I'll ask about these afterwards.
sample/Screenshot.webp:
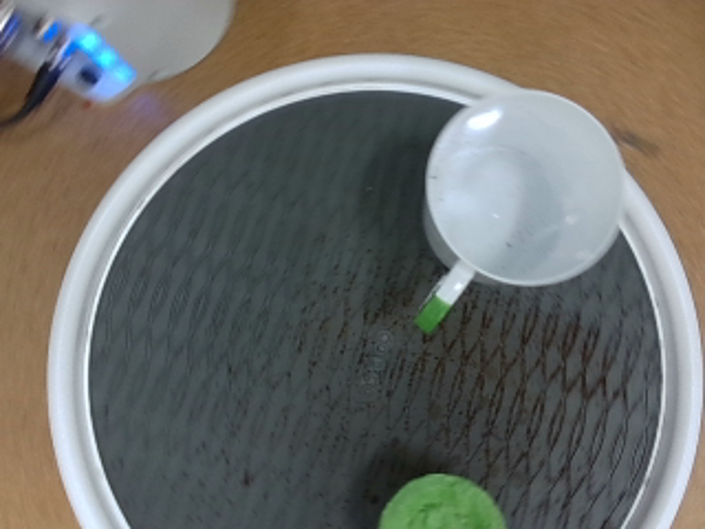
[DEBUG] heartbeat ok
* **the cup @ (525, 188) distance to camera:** 0.318m
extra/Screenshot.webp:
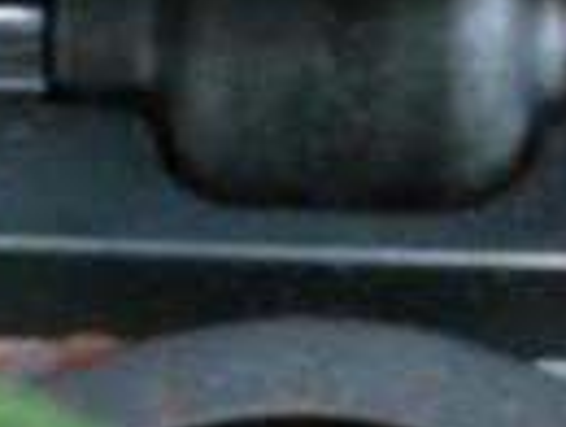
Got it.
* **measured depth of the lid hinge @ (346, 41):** 0.076m
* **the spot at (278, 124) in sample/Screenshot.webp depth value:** 0.333m
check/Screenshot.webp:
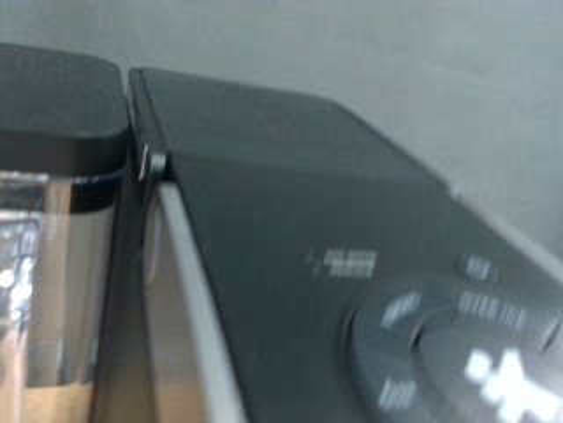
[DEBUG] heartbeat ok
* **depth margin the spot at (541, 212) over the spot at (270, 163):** 0.463m
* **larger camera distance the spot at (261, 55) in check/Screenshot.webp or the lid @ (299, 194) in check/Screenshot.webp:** the spot at (261, 55) in check/Screenshot.webp
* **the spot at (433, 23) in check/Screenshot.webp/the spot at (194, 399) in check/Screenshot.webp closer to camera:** the spot at (194, 399) in check/Screenshot.webp
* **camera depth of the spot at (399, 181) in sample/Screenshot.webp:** 0.333m
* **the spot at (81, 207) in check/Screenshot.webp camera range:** 0.183m
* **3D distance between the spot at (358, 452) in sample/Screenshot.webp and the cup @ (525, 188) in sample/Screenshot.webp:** 0.148m
